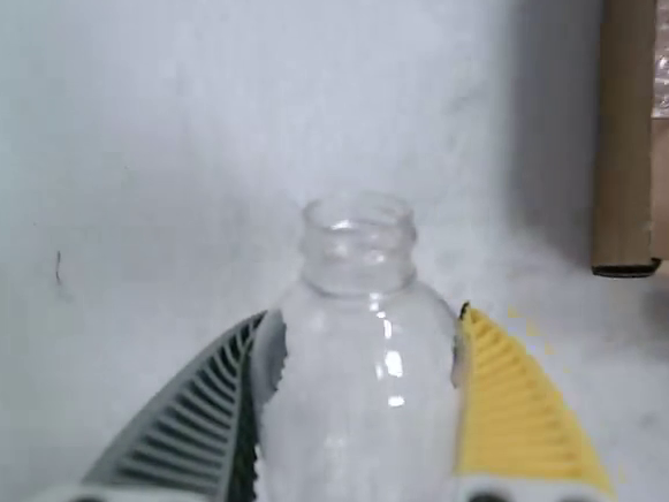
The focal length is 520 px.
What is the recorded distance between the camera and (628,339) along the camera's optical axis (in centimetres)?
20.1

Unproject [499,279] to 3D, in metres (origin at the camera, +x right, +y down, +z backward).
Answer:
(0.066, 0.011, -0.206)

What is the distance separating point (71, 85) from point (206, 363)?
17.0 cm

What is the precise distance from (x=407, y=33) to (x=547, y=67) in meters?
0.058

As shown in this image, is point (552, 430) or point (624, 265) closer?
point (552, 430)

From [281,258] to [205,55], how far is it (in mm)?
91

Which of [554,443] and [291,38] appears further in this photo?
[291,38]

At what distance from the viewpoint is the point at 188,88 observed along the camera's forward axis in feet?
0.717

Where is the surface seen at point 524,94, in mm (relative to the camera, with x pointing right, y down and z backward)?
(77, -63, -209)

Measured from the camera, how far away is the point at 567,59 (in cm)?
20.8

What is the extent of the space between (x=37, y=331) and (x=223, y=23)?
0.489ft

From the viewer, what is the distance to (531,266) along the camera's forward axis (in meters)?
0.206

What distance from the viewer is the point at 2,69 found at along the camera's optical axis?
0.224 meters

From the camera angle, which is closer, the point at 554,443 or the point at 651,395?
the point at 554,443

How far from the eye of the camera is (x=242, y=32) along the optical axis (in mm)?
217

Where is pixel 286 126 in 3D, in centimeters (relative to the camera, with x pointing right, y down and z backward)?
(-2.0, -5.2, -21.5)

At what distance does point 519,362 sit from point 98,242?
0.177 metres

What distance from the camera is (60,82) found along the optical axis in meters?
0.222

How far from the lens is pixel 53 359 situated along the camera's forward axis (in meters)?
0.216

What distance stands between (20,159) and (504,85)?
0.204m

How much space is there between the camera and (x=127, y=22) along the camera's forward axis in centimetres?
22.1
